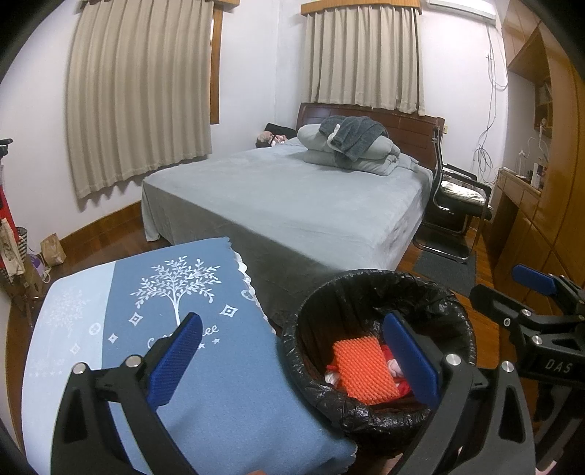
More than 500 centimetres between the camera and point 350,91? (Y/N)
N
